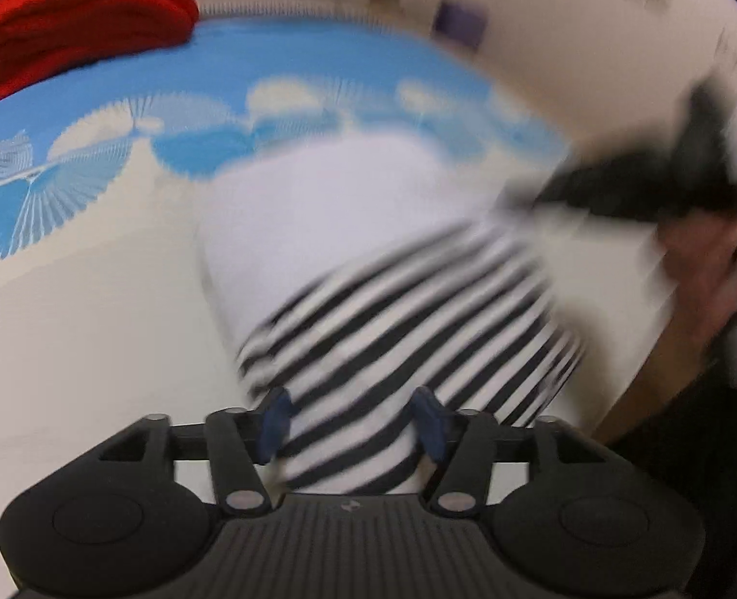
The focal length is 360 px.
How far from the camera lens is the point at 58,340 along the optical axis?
197 millimetres

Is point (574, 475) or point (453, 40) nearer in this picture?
point (574, 475)

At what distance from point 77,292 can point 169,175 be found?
17.5 centimetres

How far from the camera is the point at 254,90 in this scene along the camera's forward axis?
1.720ft

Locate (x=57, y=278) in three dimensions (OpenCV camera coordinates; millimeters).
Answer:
(-267, -21, 225)

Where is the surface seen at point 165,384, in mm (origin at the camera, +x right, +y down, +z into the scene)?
(-137, 57, 211)

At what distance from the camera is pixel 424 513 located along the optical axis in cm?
5.6

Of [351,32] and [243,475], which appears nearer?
[243,475]

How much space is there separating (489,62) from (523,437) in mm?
1720

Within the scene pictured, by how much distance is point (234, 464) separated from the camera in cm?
7.1

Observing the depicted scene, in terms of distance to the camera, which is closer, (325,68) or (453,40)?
(325,68)

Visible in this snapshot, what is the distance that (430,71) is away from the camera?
2.901 feet

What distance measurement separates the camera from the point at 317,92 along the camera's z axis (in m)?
0.572

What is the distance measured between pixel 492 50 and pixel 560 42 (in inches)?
13.65

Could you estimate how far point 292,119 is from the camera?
48.0 cm

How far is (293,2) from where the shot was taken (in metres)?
1.070

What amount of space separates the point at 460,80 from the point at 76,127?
38.27 inches
